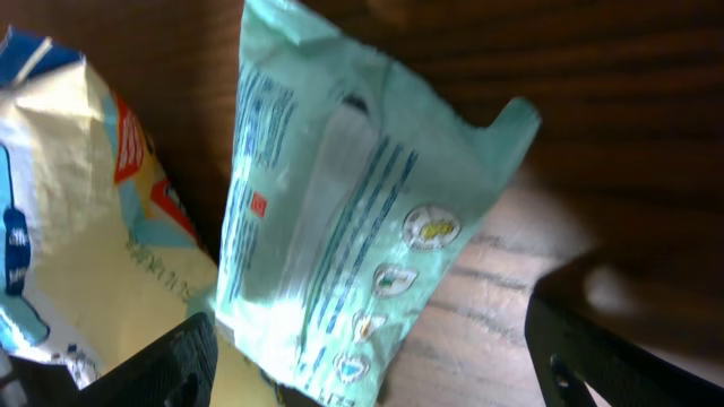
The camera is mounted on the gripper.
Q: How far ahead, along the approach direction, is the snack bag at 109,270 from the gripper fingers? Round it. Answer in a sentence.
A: Only counting the approach direction, the snack bag at 109,270 is forward of the fingertip plane by 4 cm.
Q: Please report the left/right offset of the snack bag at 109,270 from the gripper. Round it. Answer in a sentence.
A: The TCP must translate sideways to align with the snack bag at 109,270, by 9 cm to the left.
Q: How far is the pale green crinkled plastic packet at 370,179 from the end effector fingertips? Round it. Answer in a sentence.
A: The Euclidean distance from the gripper fingertips to the pale green crinkled plastic packet at 370,179 is 4 cm.
